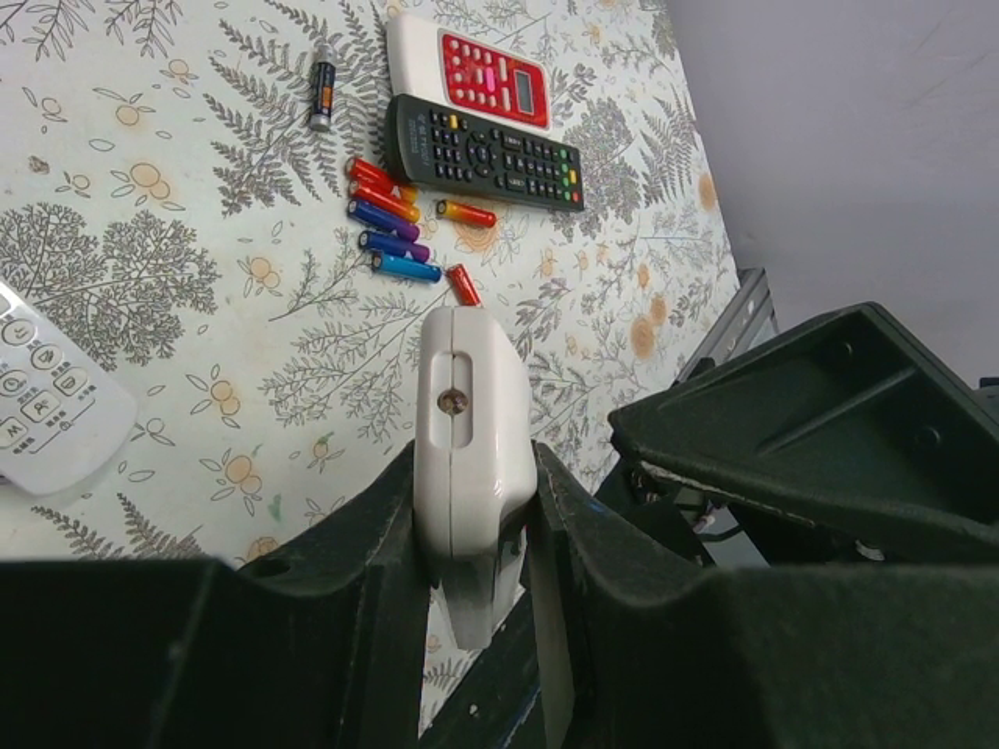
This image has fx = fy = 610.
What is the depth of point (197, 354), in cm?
26.6
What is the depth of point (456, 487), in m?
0.100
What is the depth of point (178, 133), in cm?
26.2
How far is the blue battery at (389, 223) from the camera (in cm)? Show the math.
Real size ~ 4.3 cm
Endpoints: (348, 204), (417, 236)
Size in pixels = sqrt((417 - 348)**2 + (236 - 204)**2) = 76 px
Depth = focal length * real size / size in pixels = 610 * 4.3 / 76 = 34.5 cm
